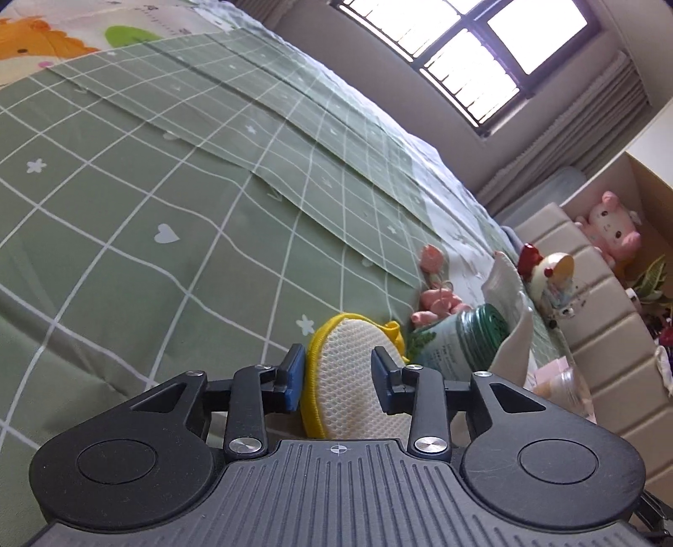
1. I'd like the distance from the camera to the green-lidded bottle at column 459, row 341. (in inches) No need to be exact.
8
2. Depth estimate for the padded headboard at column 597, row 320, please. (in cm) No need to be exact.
84
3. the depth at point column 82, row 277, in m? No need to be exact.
0.10
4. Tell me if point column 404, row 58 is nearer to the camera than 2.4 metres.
yep
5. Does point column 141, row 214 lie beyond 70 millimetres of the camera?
yep
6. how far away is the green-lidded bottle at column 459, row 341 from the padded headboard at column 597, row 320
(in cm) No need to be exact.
106
